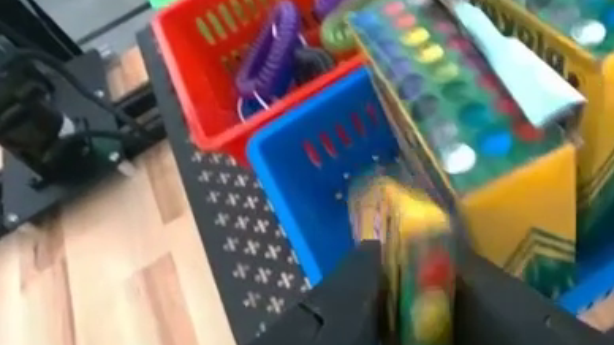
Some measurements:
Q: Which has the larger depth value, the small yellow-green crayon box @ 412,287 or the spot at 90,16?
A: The spot at 90,16.
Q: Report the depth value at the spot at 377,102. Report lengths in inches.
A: 7.7 inches.
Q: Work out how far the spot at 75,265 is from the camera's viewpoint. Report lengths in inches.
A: 18.6 inches.
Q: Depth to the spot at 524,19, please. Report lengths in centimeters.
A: 11.8 centimeters.
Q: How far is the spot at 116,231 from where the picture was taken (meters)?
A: 0.476 meters.
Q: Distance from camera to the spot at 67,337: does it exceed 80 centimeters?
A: No.
